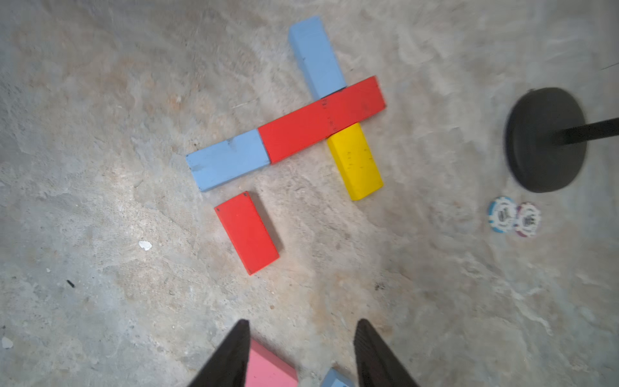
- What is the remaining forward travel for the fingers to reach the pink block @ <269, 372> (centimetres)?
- 4.3 cm
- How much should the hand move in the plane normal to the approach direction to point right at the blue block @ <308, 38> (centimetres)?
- 0.5 cm to the right and 12.3 cm up
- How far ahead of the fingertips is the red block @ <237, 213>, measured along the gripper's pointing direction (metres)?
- 0.092 m
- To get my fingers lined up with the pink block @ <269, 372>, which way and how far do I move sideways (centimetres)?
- 2.7 cm to the left
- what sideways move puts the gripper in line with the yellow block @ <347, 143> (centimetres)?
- 4.1 cm to the right
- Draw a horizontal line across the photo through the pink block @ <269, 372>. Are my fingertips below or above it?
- Above
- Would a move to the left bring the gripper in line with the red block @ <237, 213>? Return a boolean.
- True
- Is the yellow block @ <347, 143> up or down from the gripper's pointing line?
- Up
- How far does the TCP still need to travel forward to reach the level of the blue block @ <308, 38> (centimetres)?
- 16.5 cm
